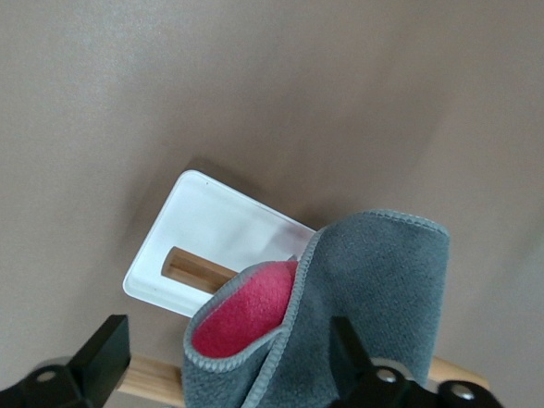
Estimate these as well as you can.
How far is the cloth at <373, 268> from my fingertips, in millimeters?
~74 mm.

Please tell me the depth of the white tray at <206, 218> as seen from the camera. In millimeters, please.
~264 mm.

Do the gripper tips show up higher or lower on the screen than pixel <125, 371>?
Higher.

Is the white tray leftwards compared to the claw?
Yes.

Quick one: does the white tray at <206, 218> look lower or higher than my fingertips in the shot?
Higher.

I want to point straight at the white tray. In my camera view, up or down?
Up.

